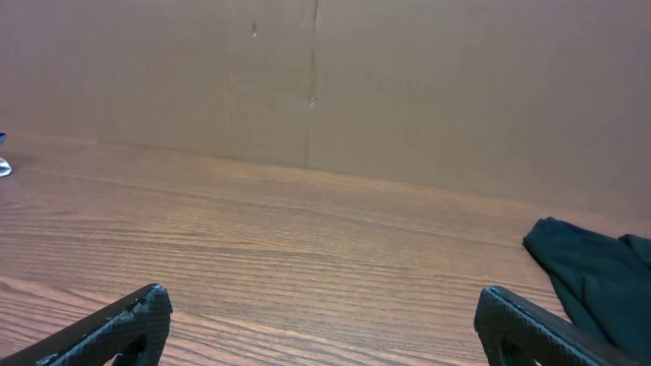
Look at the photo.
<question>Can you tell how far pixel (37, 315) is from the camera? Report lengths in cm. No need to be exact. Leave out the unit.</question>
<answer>29</answer>
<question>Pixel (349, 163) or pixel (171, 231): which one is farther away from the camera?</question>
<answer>pixel (349, 163)</answer>
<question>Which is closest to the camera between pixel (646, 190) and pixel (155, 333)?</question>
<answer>pixel (155, 333)</answer>
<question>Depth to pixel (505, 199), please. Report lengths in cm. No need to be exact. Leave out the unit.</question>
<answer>60</answer>
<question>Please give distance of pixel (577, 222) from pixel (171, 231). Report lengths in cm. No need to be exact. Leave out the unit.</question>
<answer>64</answer>
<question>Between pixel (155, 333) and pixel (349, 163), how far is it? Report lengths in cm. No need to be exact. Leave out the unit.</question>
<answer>56</answer>
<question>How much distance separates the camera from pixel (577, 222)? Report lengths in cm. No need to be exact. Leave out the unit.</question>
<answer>55</answer>
